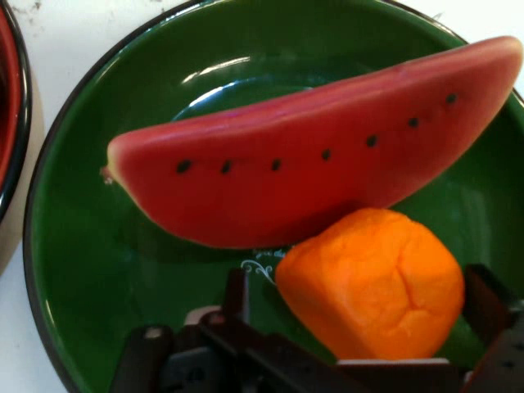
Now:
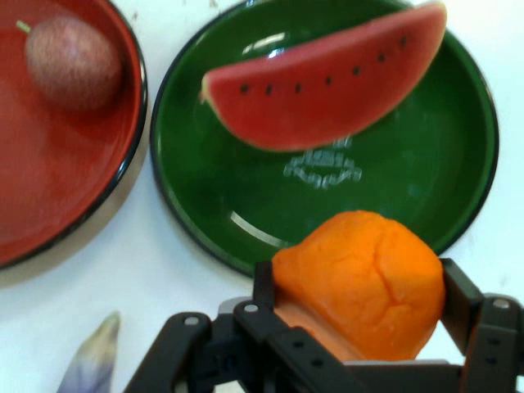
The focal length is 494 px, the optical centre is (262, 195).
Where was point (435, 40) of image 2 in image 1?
[500, 99]
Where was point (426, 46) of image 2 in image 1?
[485, 107]
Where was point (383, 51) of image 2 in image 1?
[419, 113]
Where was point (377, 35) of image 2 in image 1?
[415, 88]
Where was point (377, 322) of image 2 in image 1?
moved
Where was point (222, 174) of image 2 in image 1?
[147, 269]
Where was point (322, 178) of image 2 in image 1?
hidden
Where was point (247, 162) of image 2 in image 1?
[188, 251]
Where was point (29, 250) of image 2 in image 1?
out of view
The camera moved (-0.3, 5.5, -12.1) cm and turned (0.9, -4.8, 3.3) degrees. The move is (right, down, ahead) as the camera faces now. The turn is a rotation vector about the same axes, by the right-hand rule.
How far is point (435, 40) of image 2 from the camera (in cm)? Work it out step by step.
Same point in image 1: (500, 99)
Lens distortion: small
Without the rotation = (500, 99) rotated by (-0.9, 4.8, -3.3) degrees = (546, 88)
Disparity in x = 546 - 435 = 111 px
Pixels from centre = 546 - 262 = 284 px
Depth = (focal length · move right - pixels from centre · move ahead) / disparity = (494 · (-0.3) - 284 · (-12.1)) / 111 = (-148.2 - (-3436.4)) / 111 = 3288.2 / 111 = 29.6 cm
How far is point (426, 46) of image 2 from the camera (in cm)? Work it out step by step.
Same point in image 1: (485, 107)
Lens distortion: small
Without the rotation = (485, 107) rotated by (-0.9, 4.8, -3.3) degrees = (531, 97)
Disparity in x = 531 - 426 = 105 px
Pixels from centre = 531 - 262 = 269 px
Depth = (focal length · move right - pixels from centre · move ahead) / disparity = (494 · (-0.3) - 269 · (-12.1)) / 105 = (-148.2 - (-3254.9)) / 105 = 3106.7 / 105 = 29.6 cm
